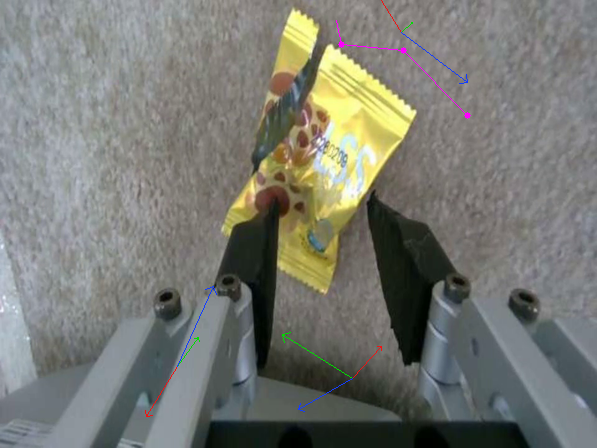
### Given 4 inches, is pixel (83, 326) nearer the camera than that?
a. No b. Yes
a.

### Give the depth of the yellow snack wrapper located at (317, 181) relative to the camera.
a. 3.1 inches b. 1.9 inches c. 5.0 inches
c.

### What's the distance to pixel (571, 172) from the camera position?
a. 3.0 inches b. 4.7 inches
b.

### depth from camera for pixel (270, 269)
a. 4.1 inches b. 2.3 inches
a.

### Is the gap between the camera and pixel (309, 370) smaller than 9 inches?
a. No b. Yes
b.

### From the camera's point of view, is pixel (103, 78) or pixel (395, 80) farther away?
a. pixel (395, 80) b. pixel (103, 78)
b.

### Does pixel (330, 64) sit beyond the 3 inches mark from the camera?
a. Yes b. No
a.

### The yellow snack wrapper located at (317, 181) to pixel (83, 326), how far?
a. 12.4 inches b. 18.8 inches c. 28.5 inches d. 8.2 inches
d.

